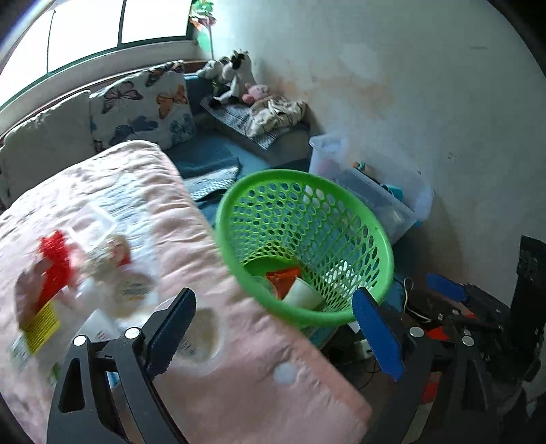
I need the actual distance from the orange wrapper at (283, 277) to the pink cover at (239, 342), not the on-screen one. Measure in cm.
Around 30 cm.
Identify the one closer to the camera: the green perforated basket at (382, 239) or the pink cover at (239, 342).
The pink cover sits closer.
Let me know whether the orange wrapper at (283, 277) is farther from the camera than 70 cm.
No
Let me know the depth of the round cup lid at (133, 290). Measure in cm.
16 cm or so.
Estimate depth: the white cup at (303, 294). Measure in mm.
Looks like 398 mm.
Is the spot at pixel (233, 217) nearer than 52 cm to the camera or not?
Yes
